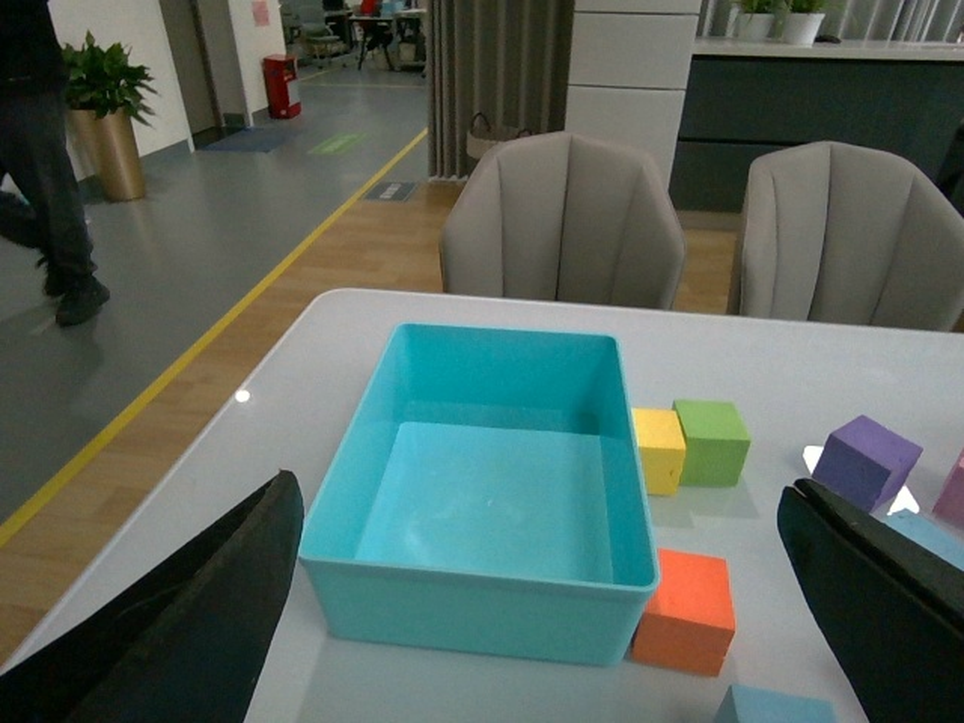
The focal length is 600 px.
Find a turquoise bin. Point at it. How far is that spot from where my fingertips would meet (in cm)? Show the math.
Where the fingertips would meet: at (533, 497), depth ≈ 10.2 cm
Turquoise bin: at (476, 523), depth ≈ 54.4 cm
Ahead = object depth - fingertip depth = 54.4 - 10.2 = 44.2 cm
Right of the fingertips ≈ -1.3 cm
Down from the fingertips ≈ 11.7 cm
Distance = √(ahead² + right² + down²) = √(44.2² + (-1.3)² + 11.7²) = 45.7 cm
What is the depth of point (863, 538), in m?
0.082
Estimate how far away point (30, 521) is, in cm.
149.2
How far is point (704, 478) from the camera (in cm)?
57.8
